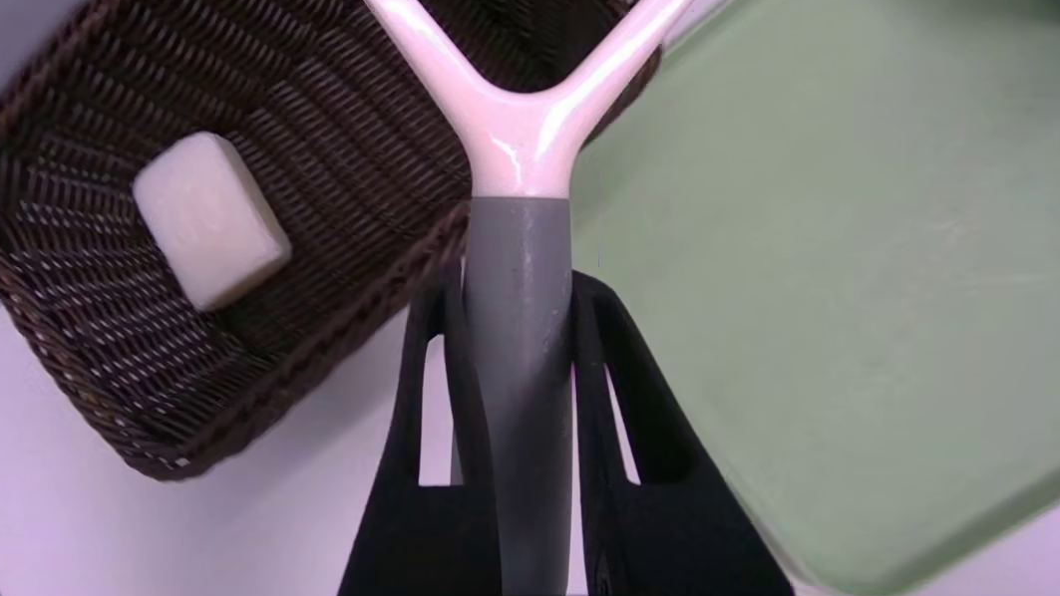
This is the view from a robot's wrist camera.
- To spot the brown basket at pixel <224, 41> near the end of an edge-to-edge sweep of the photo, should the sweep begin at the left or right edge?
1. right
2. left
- 1
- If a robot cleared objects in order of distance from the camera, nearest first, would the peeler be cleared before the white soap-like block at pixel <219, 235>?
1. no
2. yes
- 2
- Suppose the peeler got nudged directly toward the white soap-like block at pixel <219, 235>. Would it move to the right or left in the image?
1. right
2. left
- 2
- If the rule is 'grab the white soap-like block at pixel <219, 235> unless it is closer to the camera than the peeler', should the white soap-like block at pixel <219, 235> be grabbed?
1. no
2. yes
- 2
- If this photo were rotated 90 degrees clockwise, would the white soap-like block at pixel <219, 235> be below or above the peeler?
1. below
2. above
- 2
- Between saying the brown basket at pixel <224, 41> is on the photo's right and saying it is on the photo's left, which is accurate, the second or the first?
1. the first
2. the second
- 2
